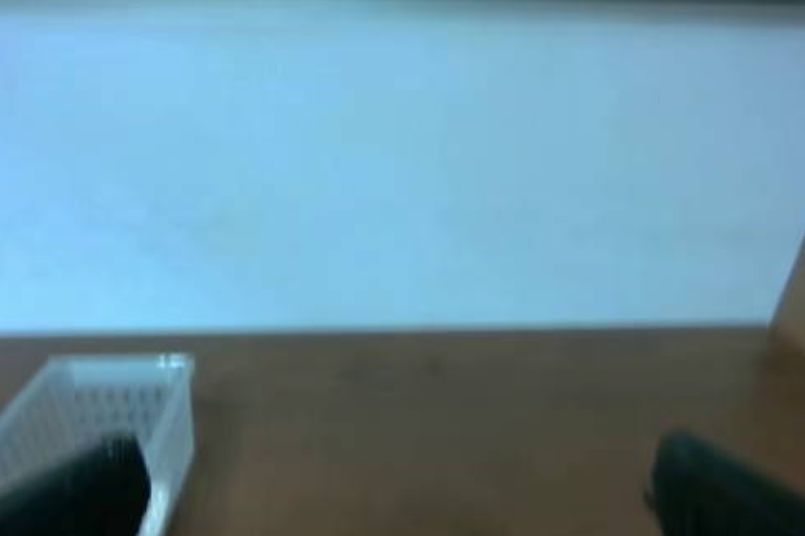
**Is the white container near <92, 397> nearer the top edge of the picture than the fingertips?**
Yes.

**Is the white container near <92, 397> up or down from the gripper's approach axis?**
Shift down.

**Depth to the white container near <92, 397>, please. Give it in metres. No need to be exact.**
Its depth is about 0.46m.

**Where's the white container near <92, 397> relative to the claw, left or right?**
The answer is left.

